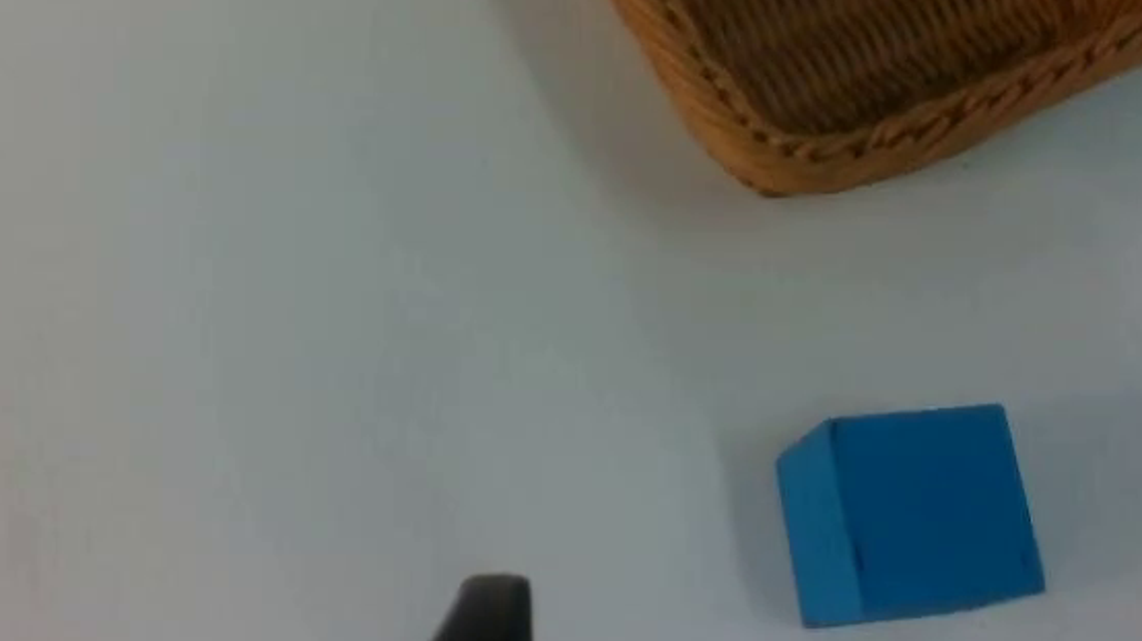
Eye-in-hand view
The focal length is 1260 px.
Would the blue cube near (910, 510) make it through a 14 cm-wide passage?
[A] Yes
[B] No
Answer: [A]
Find the depth of the blue cube near (910, 510).
[A] 48.2 cm
[B] 32.1 cm
Answer: [B]
